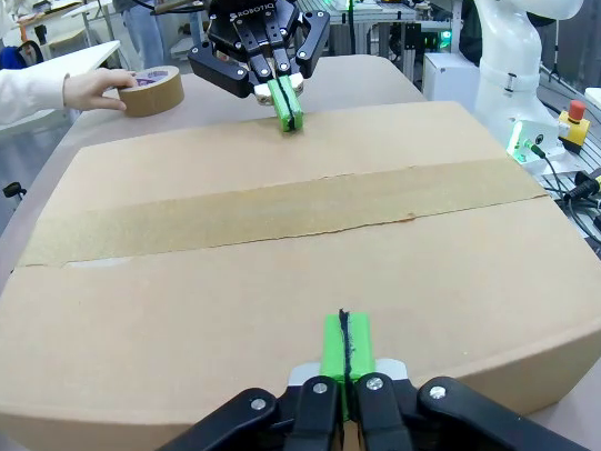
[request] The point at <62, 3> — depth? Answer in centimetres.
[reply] 304.8 cm
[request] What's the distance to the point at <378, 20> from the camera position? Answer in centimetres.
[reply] 180.0 cm
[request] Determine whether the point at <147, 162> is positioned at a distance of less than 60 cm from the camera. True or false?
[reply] True
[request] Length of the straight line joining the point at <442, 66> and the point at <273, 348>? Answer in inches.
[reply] 75.2 in
